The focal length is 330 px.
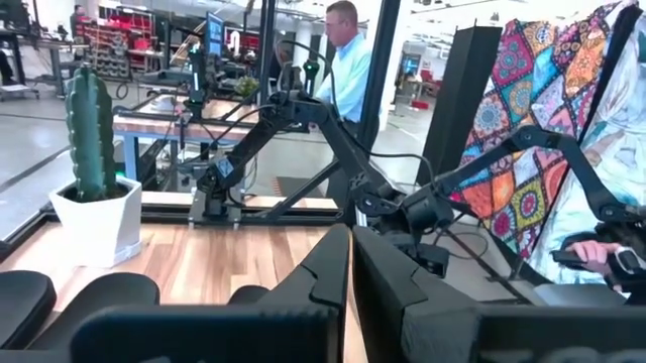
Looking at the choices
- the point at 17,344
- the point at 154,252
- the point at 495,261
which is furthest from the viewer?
the point at 495,261

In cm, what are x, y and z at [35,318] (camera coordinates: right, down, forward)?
(-26.4, 12.3, 29.6)

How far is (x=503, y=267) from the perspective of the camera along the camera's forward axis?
7.769 ft

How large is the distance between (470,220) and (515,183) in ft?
2.585

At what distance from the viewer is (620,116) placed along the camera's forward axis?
1701 millimetres

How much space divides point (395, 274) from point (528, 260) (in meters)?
2.539

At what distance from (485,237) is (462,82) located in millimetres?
1356

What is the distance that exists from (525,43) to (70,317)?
301.6 centimetres

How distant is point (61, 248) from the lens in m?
0.641

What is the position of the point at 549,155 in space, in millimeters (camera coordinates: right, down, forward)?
(1434, -182, 2071)

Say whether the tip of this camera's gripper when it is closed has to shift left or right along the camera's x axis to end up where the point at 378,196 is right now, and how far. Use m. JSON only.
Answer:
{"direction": "right", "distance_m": 0.092}

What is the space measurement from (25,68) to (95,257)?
17.706 feet

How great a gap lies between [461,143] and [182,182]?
244.1 centimetres

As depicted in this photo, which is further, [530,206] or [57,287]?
[530,206]

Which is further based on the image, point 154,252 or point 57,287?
point 154,252

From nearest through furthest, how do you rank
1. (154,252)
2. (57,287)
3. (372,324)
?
(372,324) → (57,287) → (154,252)

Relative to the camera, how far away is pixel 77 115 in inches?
20.59

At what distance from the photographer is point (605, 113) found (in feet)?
5.783

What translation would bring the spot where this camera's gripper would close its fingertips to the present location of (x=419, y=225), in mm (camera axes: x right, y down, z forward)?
(162, 56, 488)

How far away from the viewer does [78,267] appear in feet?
1.963

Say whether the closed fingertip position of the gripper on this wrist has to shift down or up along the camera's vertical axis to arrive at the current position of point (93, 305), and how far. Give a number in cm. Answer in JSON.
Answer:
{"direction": "down", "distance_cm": 9.7}

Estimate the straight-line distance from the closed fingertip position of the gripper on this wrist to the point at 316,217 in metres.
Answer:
0.791

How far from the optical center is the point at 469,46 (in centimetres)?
273.6

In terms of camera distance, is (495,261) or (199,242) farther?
(495,261)

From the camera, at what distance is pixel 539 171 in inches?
84.37

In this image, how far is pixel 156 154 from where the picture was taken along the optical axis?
229.6 centimetres

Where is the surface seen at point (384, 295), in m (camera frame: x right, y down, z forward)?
(0.012, 0.023, 0.068)
